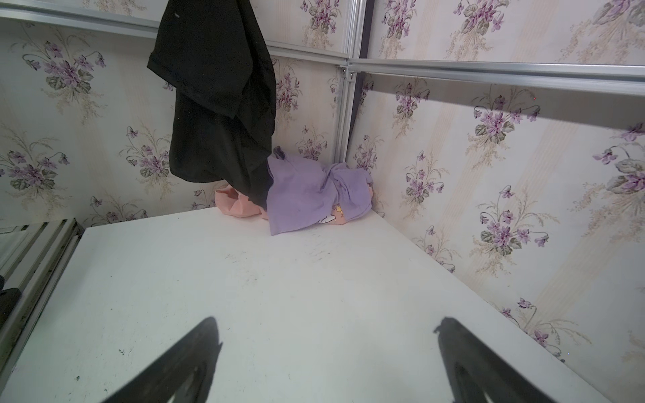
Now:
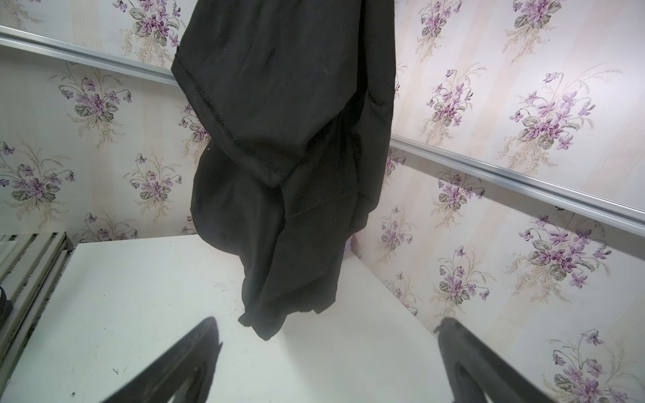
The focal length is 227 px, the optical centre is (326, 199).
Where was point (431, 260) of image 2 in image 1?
[468, 207]
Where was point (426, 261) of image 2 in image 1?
[462, 210]
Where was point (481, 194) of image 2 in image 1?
[534, 115]
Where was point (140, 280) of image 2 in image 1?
[148, 258]
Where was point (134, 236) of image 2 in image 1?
[143, 216]
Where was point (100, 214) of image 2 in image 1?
[104, 196]
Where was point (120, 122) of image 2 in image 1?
[100, 92]
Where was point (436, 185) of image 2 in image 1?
[472, 116]
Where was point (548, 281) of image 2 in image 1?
[640, 213]
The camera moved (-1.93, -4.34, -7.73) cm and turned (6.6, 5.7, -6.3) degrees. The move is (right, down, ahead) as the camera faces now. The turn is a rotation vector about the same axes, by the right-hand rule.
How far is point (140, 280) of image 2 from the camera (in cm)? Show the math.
In image 1: (148, 258)
Lens distortion: small
With the camera's turn undone = (148, 258) rotated by (-6.6, -5.7, 6.3) degrees = (93, 270)
Disparity in x = 93 - 140 = -47 px
Pixels from centre = 93 - 326 = -233 px
Depth = (focal length × move right - pixels from centre × move ahead) / disparity = (227 × (-1.93) - (-233) × (-7.73)) / (-47) = (-438.11 - 1801.09) / (-47) = -2239.2 / (-47) = 47.6 cm
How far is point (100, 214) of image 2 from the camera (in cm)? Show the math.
In image 1: (104, 196)
Lens distortion: small
With the camera's turn undone = (104, 196) rotated by (-6.6, -5.7, 6.3) degrees = (56, 195)
Disparity in x = 56 - 100 = -44 px
Pixels from centre = 56 - 326 = -270 px
Depth = (focal length × move right - pixels from centre × move ahead) / disparity = (227 × (-1.93) - (-270) × (-7.73)) / (-44) = (-438.11 - 2087.1) / (-44) = -2525.21 / (-44) = 57.4 cm
